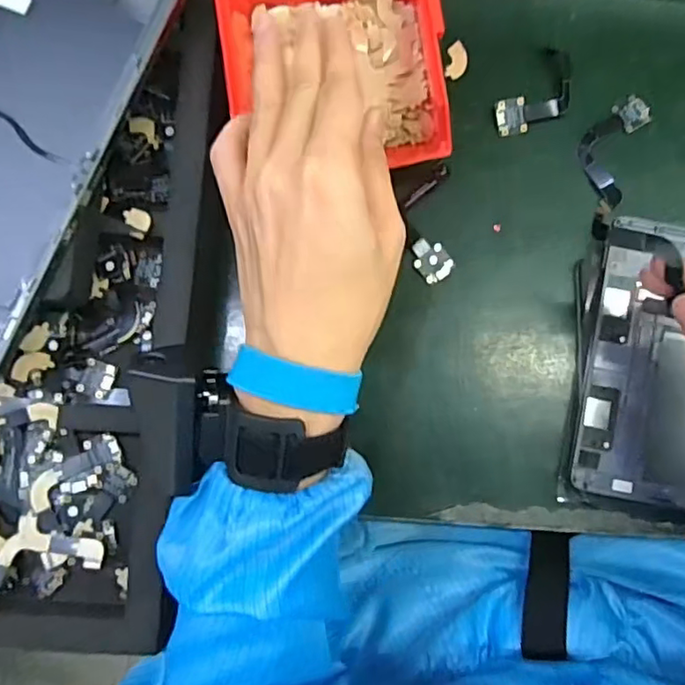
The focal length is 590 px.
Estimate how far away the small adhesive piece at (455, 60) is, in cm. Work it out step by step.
Opposite edges: (458, 39), (453, 80)
Physical span ≈ 2.7 cm
Span in the image = √((458 - 453)² + (80 - 39)²) = 41 px
Distance = focal length × physical span / span in the image = 590 × 2.7 / 41 = 38.9 cm
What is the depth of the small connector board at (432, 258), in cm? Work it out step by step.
Opposite edges: (415, 240), (444, 279)
Physical span ≈ 3.1 cm
Span in the image = √((444 - 415)² + (279 - 240)²) = 49 px
Distance = focal length × physical span / span in the image = 590 × 3.1 / 49 = 37.3 cm
